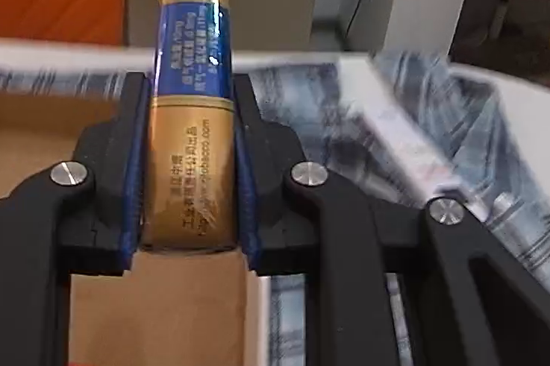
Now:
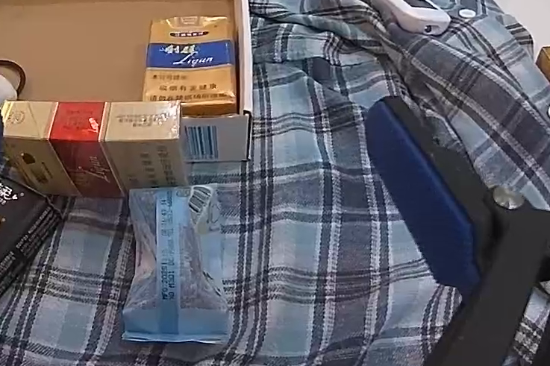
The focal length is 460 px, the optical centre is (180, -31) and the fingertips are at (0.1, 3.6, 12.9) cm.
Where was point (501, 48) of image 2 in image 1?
[534, 245]
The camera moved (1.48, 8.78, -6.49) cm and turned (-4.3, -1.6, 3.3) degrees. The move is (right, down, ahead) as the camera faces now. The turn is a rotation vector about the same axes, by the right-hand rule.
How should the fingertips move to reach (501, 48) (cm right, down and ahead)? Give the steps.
In image 1: (534, 245)
Lens distortion: too large to triangulate
Depth ≈ 24.3 cm
Right of the camera ≈ 20.9 cm
Down from the camera ≈ 5.1 cm
From the fingertips = (right, down, depth) − fingertips = (20.9, 5.1, 24.3) − (0.1, 3.6, 12.9) = (20.8, 1.5, 11.4) cm
Would the fingertips close on that exact spot? no
